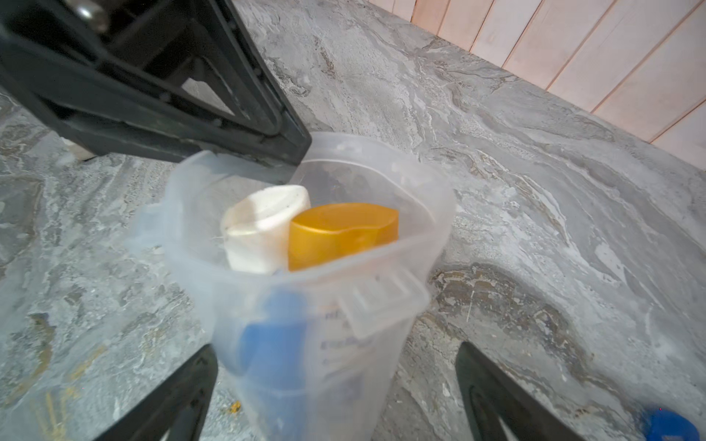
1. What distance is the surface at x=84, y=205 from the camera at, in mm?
About 230 mm from the camera.
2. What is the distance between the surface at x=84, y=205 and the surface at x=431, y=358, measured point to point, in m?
About 0.327 m.
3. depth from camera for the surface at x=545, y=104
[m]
That's 0.346 m.
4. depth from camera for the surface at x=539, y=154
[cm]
It's roughly 29.2 cm from the lens.
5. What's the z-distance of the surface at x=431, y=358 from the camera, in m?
Approximately 0.177 m.
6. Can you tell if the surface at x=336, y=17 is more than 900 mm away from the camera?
No.
